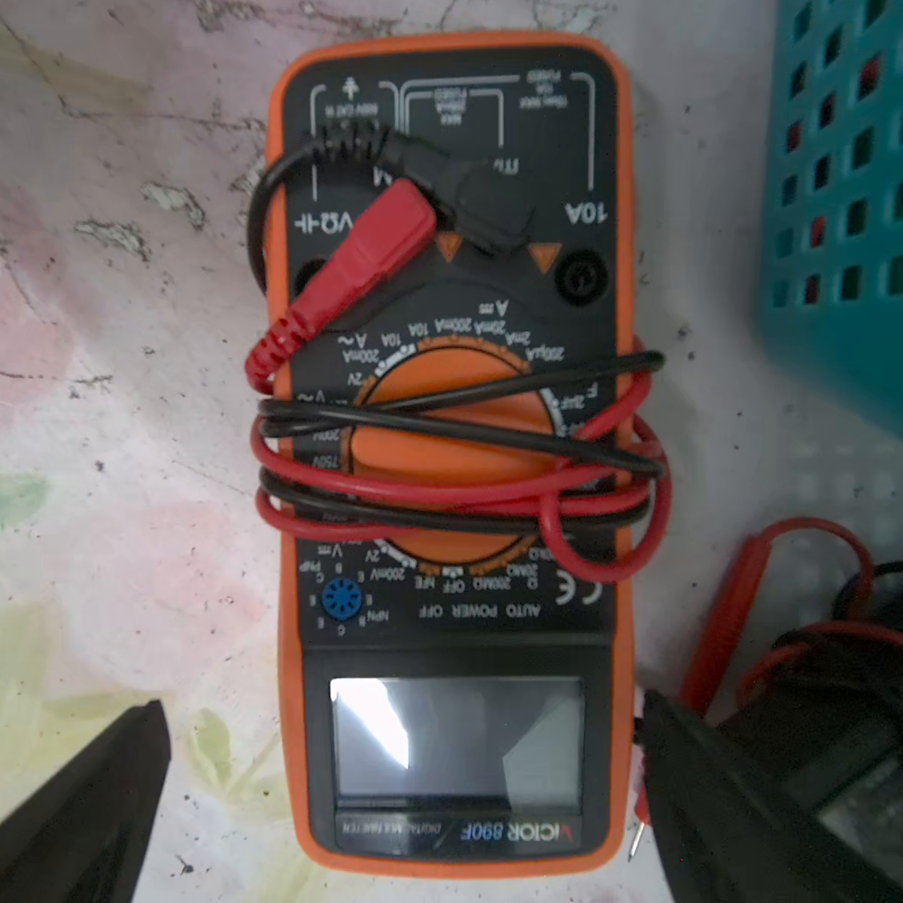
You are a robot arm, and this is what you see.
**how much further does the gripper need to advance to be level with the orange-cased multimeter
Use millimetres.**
17 mm

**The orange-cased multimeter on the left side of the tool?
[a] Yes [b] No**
b

